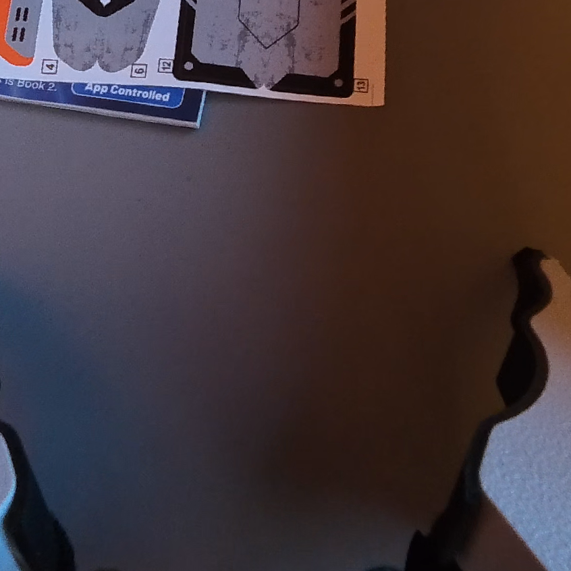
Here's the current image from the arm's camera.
Question: distance camera the grey table at (x=95, y=234)
Answer: It's 14.3 centimeters away.

Question: Compare the depth of the point at (x=443, y=457) and the point at (x=449, y=59). Which is farther?
Answer: The point at (x=449, y=59) lies farther out.

Question: How far from the camera would you say the point at (x=379, y=339) is?
Answer: Roughly 14.1 centimeters from the viewpoint.

